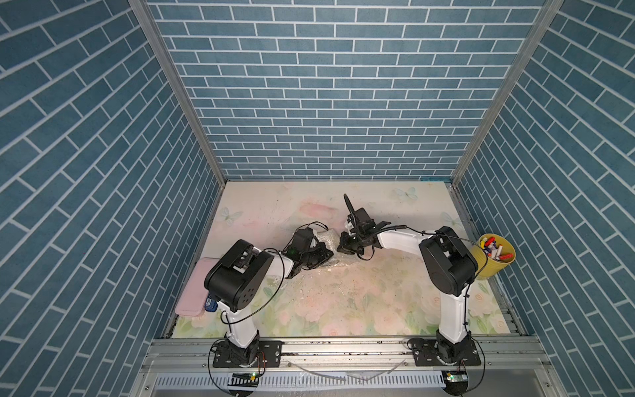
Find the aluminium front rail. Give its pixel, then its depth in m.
(162, 353), 0.761 m
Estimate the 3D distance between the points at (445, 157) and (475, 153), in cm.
12.6
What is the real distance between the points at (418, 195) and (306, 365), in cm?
86.2
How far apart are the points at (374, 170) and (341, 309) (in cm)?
68.0
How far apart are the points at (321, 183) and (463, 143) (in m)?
0.686
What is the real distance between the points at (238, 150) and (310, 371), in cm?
92.1
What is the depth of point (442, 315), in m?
0.630
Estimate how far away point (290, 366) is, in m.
0.732
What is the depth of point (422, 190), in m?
1.215
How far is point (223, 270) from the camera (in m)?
0.509
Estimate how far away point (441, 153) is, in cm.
114.6
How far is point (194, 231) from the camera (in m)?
1.024
